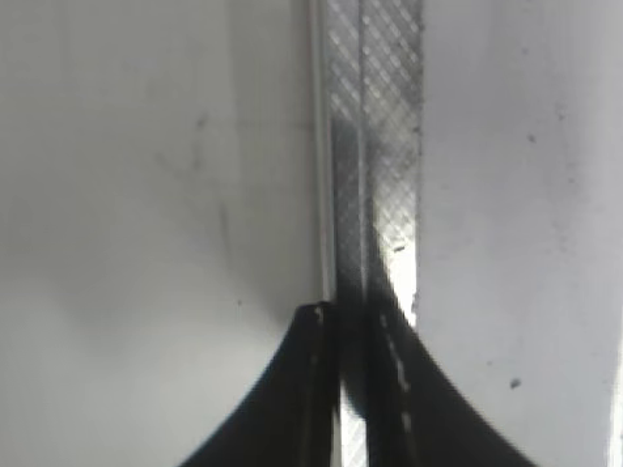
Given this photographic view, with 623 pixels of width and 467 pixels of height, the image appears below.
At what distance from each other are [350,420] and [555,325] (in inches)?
1.78

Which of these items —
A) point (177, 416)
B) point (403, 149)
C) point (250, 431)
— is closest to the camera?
point (250, 431)

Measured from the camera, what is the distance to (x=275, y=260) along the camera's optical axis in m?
0.123

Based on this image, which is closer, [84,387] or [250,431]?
[250,431]

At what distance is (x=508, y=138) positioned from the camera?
4.22 inches

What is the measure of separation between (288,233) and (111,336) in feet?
0.126

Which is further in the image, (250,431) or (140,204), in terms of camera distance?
(140,204)

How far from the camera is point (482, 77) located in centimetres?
10.2

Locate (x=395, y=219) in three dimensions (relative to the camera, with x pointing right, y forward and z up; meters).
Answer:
(0.014, 0.109, 0.002)

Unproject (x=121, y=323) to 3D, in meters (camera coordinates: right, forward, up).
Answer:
(-0.036, 0.124, -0.017)

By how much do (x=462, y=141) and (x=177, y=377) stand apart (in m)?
0.071

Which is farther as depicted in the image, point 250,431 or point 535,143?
point 535,143

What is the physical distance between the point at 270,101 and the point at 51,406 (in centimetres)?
7.4

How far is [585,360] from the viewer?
13.0 centimetres

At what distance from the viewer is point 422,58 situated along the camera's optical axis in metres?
0.100

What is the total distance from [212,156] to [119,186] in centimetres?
1.7

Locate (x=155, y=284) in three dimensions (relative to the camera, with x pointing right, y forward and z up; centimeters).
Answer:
(-2.9, 12.2, -0.9)

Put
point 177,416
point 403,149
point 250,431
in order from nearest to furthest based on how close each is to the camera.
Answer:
point 250,431, point 403,149, point 177,416

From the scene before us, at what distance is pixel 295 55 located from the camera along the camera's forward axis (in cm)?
9.7

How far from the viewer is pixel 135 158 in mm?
111

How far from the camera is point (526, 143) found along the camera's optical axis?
0.108 m

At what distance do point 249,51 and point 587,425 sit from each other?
10.5 centimetres

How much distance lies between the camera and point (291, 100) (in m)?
0.100
